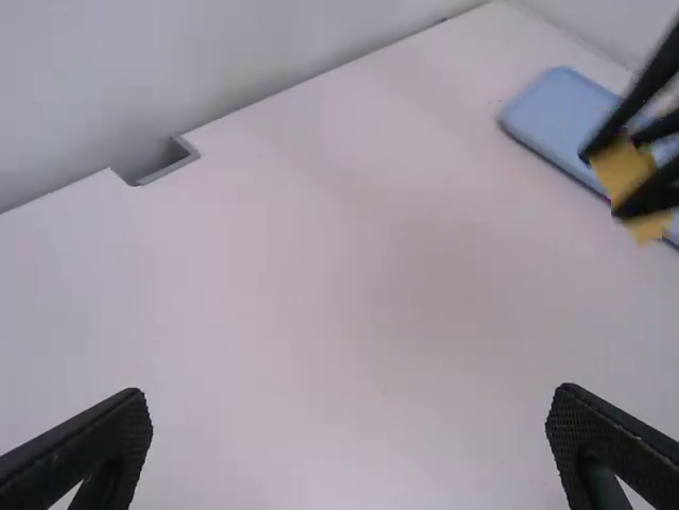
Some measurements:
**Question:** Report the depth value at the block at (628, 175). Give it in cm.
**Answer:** 19.3 centimeters

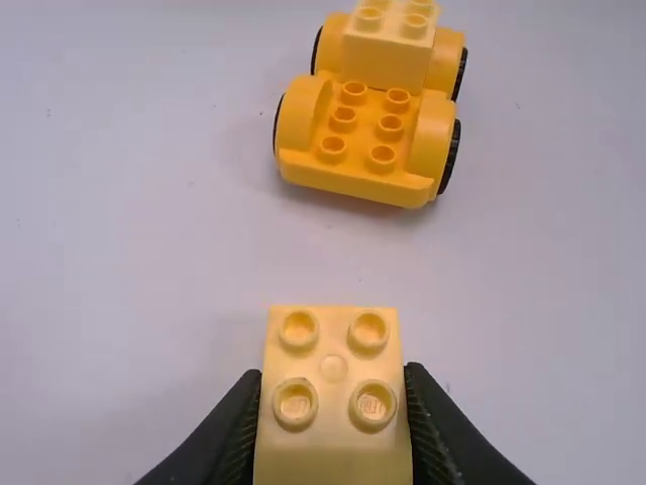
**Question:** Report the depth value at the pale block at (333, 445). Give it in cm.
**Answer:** 8.1 centimeters

